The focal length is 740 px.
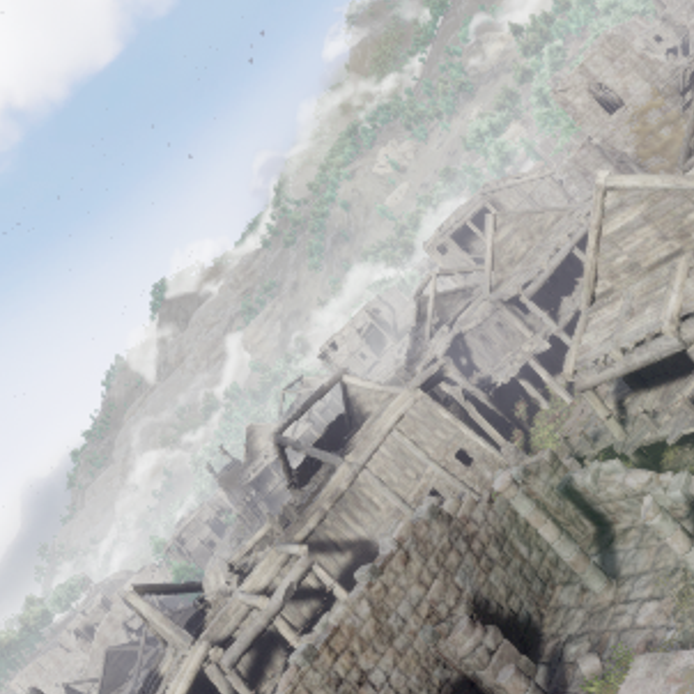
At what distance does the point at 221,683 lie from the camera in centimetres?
2947

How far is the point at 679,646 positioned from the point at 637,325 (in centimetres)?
817

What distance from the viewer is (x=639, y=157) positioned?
49711mm

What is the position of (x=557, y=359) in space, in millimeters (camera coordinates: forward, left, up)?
(38263, -11056, -448)

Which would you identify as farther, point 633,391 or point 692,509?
point 633,391

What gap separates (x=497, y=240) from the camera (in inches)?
1589

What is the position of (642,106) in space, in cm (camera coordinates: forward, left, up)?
(4728, -2023, 1645)

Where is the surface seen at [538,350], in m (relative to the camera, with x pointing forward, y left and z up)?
(36.27, -9.58, 0.03)

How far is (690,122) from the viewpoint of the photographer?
26502 mm

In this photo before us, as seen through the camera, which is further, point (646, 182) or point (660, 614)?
point (646, 182)

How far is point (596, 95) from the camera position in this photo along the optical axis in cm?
5283

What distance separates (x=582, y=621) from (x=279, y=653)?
14.4 meters

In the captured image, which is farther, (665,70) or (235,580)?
(665,70)

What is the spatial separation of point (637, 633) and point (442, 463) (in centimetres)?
1747

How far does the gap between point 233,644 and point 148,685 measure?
30.5ft

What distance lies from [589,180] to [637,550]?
4089cm

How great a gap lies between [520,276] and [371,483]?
13.5 metres

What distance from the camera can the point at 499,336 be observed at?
40642 mm

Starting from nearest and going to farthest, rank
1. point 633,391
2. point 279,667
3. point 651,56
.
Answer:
point 633,391 < point 279,667 < point 651,56

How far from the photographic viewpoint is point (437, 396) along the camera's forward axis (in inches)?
1837

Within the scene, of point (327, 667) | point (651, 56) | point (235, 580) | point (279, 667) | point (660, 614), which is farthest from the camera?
point (651, 56)

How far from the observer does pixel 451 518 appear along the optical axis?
21.3 meters

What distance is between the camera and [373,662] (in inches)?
756
